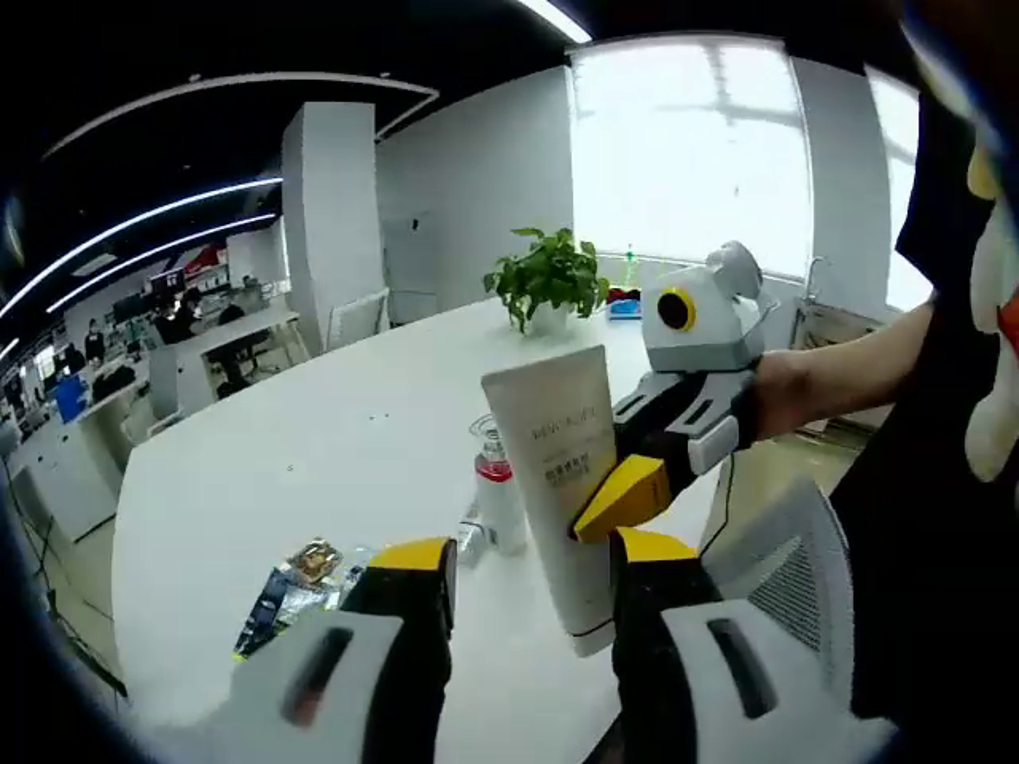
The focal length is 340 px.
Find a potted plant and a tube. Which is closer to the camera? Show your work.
Potted plant: pixel (553, 277), depth: about 94.0 cm
Tube: pixel (550, 405), depth: about 13.5 cm
Comparison: 13.5 < 94.0
Closer: tube
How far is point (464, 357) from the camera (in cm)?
92.7
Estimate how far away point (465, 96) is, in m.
2.382
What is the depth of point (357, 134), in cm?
216.0
